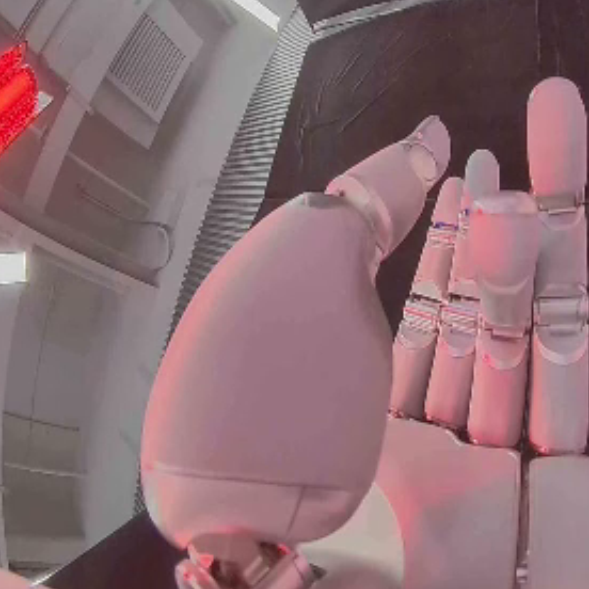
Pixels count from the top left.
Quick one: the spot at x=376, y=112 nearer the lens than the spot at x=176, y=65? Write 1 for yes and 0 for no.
1
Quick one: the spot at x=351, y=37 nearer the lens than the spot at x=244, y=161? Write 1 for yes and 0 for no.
1
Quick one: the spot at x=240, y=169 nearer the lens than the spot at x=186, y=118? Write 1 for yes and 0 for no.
1
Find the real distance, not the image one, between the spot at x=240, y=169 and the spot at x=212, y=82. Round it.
Measured point to point, the spot at x=240, y=169 and the spot at x=212, y=82 are 82 centimetres apart.
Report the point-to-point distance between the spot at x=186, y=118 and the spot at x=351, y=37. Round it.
The 3D distance between the spot at x=186, y=118 and the spot at x=351, y=37 comes to 119 centimetres.
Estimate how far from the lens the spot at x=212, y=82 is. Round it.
The spot at x=212, y=82 is at a depth of 175 centimetres.
